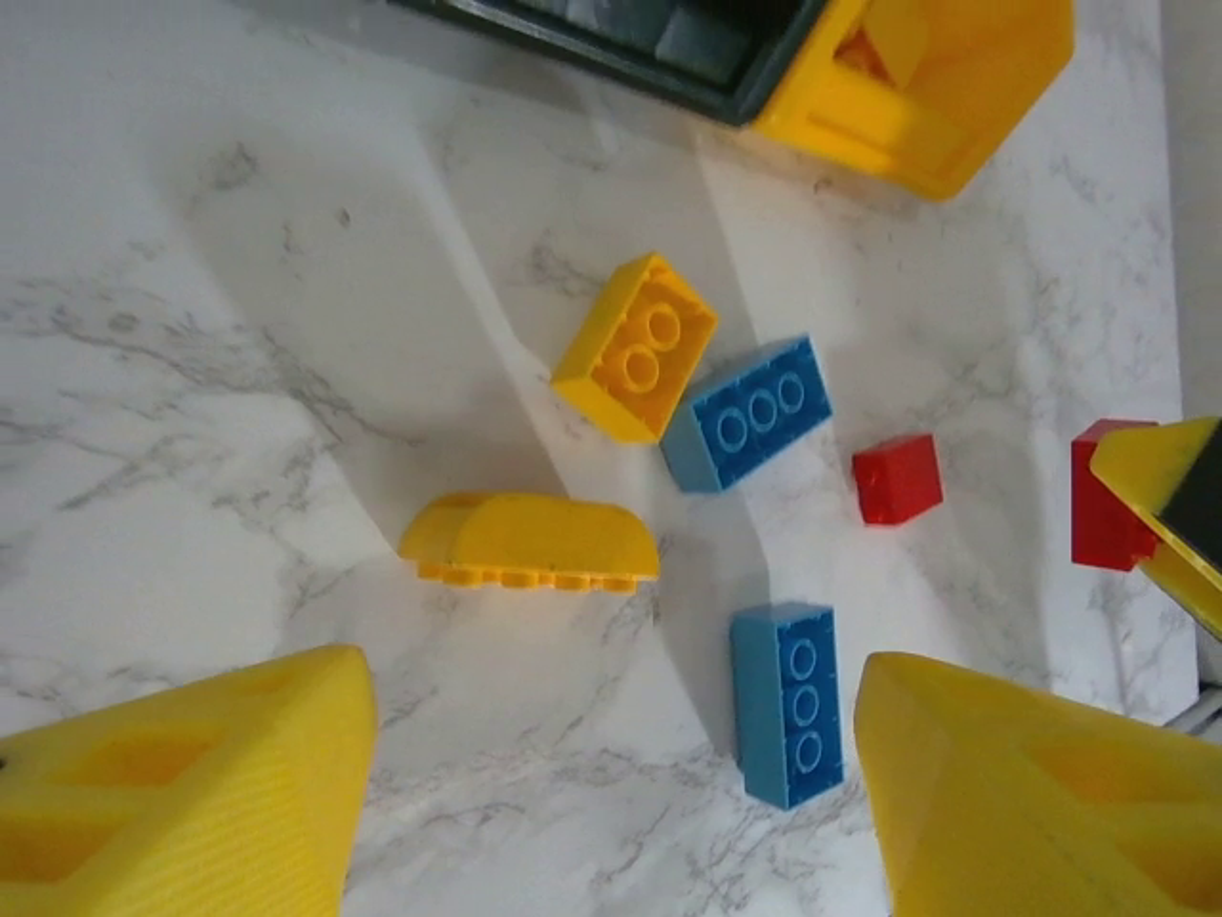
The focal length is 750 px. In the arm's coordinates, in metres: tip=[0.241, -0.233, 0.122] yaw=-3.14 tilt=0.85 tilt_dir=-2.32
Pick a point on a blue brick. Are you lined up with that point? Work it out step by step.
Blue brick: at (783, 644)
Spot straight below the gripper: (334, 595)
Offset right in the image: about 0.145 m
Offset up in the image: about -0.023 m
Image right, in the arm's axes = (cos(yaw), sin(yaw)) = (cos(-3.14), sin(-3.14)) = (-1.000, -0.002)
Image up, in the arm's axes = (-sin(yaw), cos(yaw)) = (0.002, -1.000)
Move = offset right * image right + offset up * image up = 0.145 * (-1.000, -0.002) + (-0.023) * (0.002, -1.000) = (-0.145, 0.023) m
New position = tip + move = (0.241, -0.233) + (-0.145, 0.023) = (0.096, -0.210) m
Distance to move = sqrt((-0.145)^2 + 0.023^2) = 0.147 m
Lined up (within 0.02 m)? 0.147 >= 0.02, so no
